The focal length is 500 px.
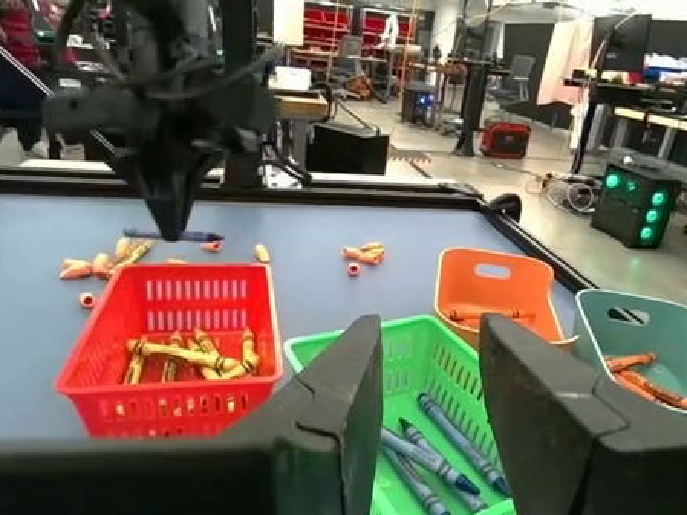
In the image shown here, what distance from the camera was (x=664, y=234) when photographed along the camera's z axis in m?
3.728

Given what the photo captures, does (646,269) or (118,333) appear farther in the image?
(646,269)

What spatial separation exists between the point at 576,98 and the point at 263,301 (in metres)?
5.078

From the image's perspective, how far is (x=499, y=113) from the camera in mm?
5350

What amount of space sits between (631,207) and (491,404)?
3916 mm

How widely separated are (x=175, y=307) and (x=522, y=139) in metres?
5.382

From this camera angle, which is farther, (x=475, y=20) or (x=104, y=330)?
(x=475, y=20)

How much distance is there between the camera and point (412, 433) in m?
0.305

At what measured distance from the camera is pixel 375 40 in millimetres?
4868

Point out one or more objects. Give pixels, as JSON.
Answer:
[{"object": "crayon", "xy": [184, 236]}]

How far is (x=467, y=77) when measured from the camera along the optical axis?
488.7cm

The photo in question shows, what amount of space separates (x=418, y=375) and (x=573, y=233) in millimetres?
3809

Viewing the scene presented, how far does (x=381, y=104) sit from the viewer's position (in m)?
5.319

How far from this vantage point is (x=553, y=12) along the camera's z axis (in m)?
4.609

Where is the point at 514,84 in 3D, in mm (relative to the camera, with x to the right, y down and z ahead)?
(1765, -1775, 4984)

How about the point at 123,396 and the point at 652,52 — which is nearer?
the point at 123,396

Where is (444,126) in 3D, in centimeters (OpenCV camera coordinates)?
(106.2, -137.2, 513.2)

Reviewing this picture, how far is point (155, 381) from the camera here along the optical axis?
0.348 metres
